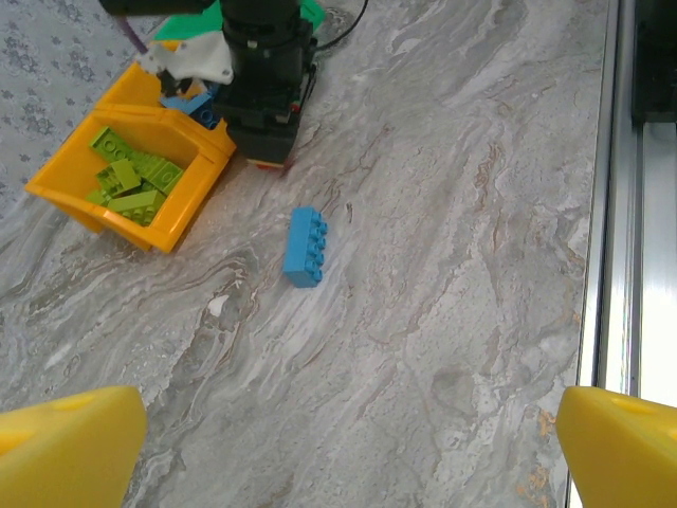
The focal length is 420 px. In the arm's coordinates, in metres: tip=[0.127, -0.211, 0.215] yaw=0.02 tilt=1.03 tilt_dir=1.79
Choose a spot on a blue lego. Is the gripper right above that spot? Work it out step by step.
Blue lego: pixel (304, 258)
Where the gripper would land: (451, 474)
Gap right in the image: about -0.094 m
Gap up in the image: about 0.156 m
Image right, in the arm's axes = (cos(yaw), sin(yaw)) = (cos(0.02), sin(0.02)) = (1.000, 0.020)
Image up, in the arm's axes = (-sin(yaw), cos(yaw)) = (-0.020, 1.000)
Move = gap right * image right + gap up * image up = -0.094 * (1.000, 0.020) + 0.156 * (-0.020, 1.000) = (-0.097, 0.154) m
New position = tip + move = (0.127, -0.211) + (-0.097, 0.154) = (0.030, -0.057) m
Length of the move = sqrt((-0.097)^2 + 0.154^2) = 0.182 m
Lined up (within 0.02 m)? 0.182 >= 0.02, so no
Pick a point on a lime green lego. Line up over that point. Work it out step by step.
Lime green lego: pixel (140, 206)
Where the gripper would land: (451, 474)
Gap right in the image: about -0.281 m
Gap up in the image: about 0.249 m
Image right, in the arm's axes = (cos(yaw), sin(yaw)) = (cos(0.02), sin(0.02)) = (1.000, 0.020)
Image up, in the arm's axes = (-sin(yaw), cos(yaw)) = (-0.020, 1.000)
Move = gap right * image right + gap up * image up = -0.281 * (1.000, 0.020) + 0.249 * (-0.020, 1.000) = (-0.286, 0.243) m
New position = tip + move = (0.127, -0.211) + (-0.286, 0.243) = (-0.159, 0.032) m
Length of the move = sqrt((-0.286)^2 + 0.243^2) = 0.375 m
Lined up before the move (within 0.02 m)? 0.375 >= 0.02, so no
